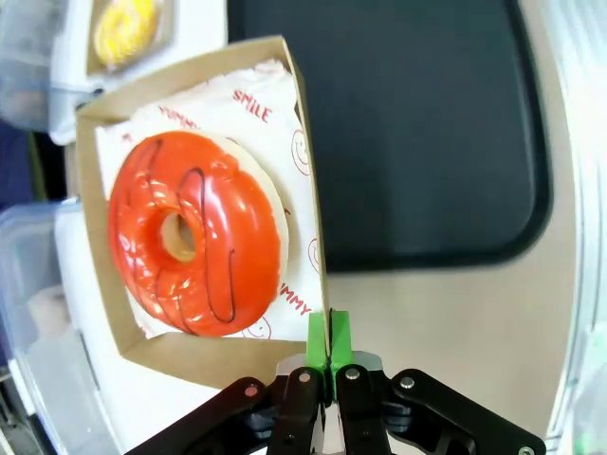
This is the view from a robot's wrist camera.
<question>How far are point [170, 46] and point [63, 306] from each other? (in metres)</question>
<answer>0.369 m.</answer>
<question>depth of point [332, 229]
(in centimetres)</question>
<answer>29.5 cm.</answer>
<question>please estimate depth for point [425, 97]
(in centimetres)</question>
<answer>25.7 cm.</answer>
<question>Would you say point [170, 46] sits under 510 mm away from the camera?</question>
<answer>Yes.</answer>
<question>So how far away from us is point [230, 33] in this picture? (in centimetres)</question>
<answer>28.8 cm.</answer>
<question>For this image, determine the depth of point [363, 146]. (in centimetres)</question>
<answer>27.8 cm.</answer>
